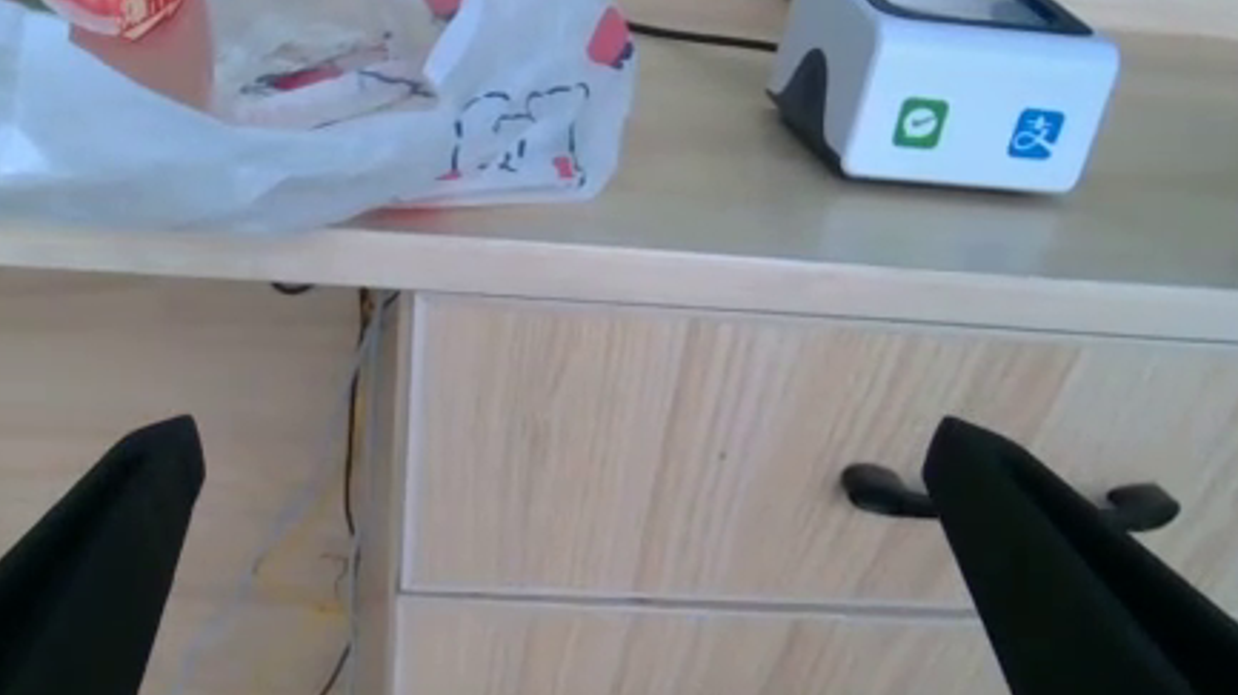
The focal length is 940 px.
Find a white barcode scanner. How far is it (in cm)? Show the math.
Location: (944, 78)
Edges: (778, 58), (1114, 84)
Size in pixels = sqrt((1114 - 778)^2 + (84 - 58)^2) = 337 px
Physical size: about 12.8 cm
Depth = focal length * physical size / size in pixels = 940 * 12.8 / 337 = 35.7 cm
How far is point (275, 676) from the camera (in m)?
1.017
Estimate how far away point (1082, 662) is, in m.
0.096
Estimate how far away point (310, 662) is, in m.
1.001
